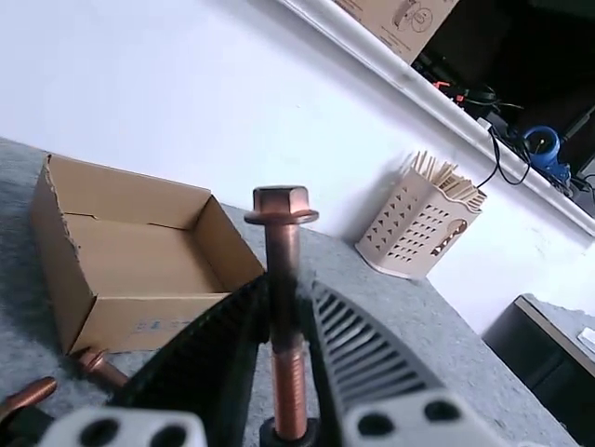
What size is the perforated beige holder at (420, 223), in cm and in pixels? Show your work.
Real span ≈ 15.3 cm
Edges: (387, 273), (443, 192)
Apparent span = √((443 - 387)² + (273 - 192)²) = 98 px
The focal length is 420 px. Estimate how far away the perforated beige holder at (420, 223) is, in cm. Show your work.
Distance from the camera = focal length · real span / apparent span = 420 · 15.3 / 98 = 65.6 cm
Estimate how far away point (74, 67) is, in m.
0.393
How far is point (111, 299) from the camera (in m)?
0.229
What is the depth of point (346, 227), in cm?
68.9
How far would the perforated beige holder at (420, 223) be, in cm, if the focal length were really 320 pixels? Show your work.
Distance from the camera = focal length · real span / apparent span = 320 · 15.3 / 98 = 50.0 cm
